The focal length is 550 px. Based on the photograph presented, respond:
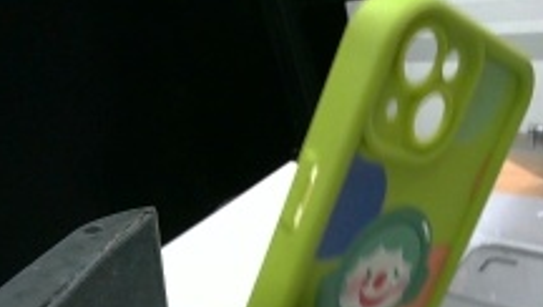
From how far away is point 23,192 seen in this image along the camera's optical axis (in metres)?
1.316

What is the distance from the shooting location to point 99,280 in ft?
0.259

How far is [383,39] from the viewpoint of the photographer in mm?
123

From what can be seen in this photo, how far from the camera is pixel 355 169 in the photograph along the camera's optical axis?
0.436 ft

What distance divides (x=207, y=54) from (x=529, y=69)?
4.880ft

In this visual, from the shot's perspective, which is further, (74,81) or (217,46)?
(217,46)

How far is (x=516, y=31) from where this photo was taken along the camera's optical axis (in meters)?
1.418

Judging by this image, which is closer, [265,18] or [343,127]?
[343,127]

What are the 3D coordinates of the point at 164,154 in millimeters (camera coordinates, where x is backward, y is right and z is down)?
(-1546, -280, 6)

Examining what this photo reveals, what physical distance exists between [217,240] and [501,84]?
42.8 cm

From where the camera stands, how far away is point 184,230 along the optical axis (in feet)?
5.268

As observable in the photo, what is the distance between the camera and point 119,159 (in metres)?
1.463

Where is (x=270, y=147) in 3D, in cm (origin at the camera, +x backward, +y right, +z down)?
(-175.6, 0.2, -1.8)

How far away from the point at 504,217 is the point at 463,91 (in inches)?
13.10

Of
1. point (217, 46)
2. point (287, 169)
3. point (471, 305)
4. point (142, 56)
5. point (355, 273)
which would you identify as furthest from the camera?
point (217, 46)

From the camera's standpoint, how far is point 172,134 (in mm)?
1556

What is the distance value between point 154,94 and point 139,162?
7.18 inches

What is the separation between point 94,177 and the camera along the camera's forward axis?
1.423 m

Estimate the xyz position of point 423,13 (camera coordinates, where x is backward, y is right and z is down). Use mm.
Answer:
(-124, 35, -32)

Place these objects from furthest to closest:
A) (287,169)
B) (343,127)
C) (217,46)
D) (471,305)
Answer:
(217,46) → (287,169) → (471,305) → (343,127)

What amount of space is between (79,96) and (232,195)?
521mm

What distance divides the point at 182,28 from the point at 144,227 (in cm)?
151.2

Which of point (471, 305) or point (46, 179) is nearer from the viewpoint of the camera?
point (471, 305)
